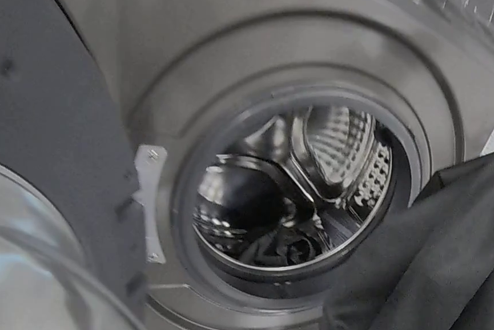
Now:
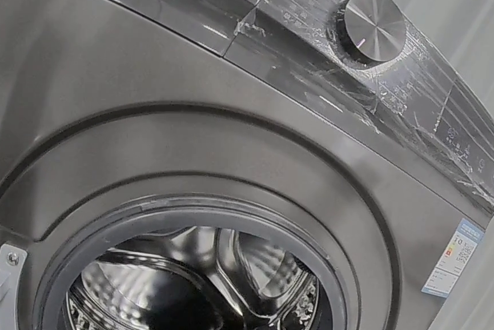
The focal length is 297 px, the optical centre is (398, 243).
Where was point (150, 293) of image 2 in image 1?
[228, 194]
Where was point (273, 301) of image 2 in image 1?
[339, 185]
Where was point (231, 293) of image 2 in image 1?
[302, 181]
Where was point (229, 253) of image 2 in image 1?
[300, 145]
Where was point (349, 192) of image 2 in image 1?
[425, 74]
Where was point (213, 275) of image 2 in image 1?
[287, 166]
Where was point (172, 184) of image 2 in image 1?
[291, 75]
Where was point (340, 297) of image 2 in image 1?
[418, 161]
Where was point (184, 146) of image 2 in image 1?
[299, 44]
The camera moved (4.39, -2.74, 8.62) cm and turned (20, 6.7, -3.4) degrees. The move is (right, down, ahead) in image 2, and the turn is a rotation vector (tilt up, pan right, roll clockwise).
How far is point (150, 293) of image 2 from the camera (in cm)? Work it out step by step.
In image 1: (228, 194)
Lens distortion: too large to triangulate
Depth by eye: about 44.8 cm
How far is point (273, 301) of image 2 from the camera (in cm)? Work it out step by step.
In image 1: (339, 185)
Lens distortion: too large to triangulate
Depth by eye: about 62.0 cm
